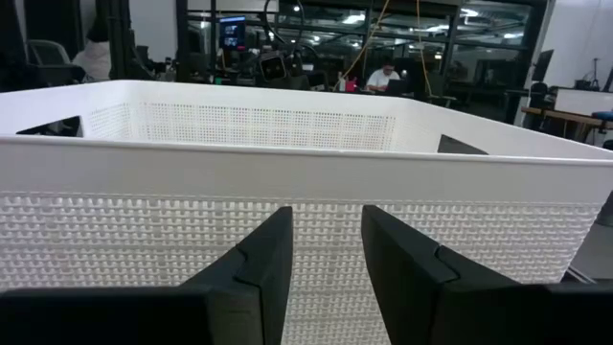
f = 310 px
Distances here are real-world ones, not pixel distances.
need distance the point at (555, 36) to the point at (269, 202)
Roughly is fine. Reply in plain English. The Euclidean distance from the point at (555, 36) to the point at (269, 202) measures 460 cm.
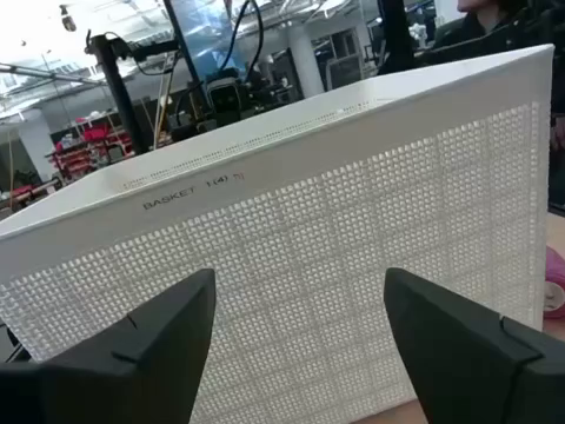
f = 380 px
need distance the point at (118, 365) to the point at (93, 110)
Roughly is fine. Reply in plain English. The Euclidean distance from the point at (118, 365) to the point at (93, 110) measures 527 cm.
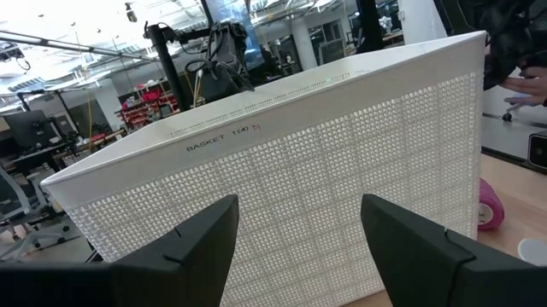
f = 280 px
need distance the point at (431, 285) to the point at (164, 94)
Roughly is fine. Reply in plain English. The Euclidean distance from the point at (431, 285) to the point at (164, 94) measures 528 cm.
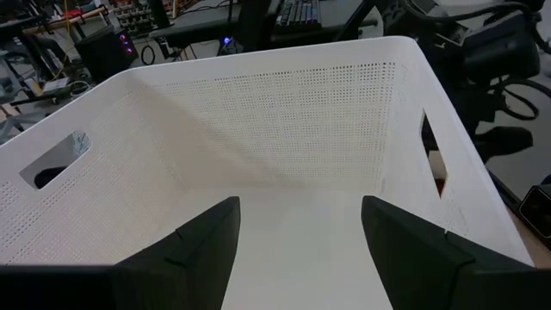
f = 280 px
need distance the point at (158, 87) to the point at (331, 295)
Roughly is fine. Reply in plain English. The Euclidean distance from the point at (158, 87) to the point at (331, 295) measures 32 cm.
